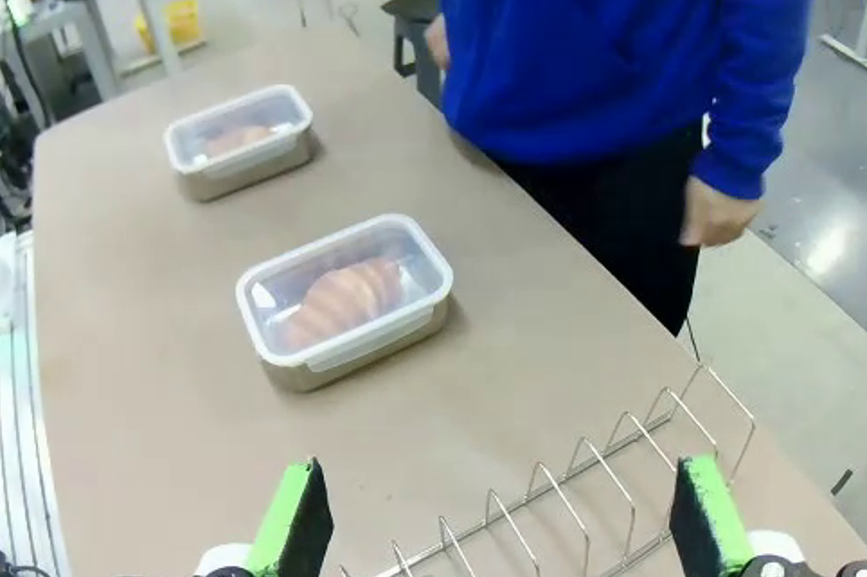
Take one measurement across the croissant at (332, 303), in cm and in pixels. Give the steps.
Actual size ≈ 12.7 cm
Opposite edges: (286, 323), (399, 275)
Apparent size = √((399 - 286)² + (323 - 275)²) = 123 px
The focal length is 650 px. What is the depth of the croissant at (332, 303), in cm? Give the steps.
Distance = focal length × actual size / apparent size = 650 × 12.7 / 123 = 67.1 cm
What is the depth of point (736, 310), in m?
1.743
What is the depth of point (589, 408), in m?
0.555
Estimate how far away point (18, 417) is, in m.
0.732
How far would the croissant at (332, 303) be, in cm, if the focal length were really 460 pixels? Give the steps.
Distance = focal length × actual size / apparent size = 460 × 12.7 / 123 = 47.5 cm
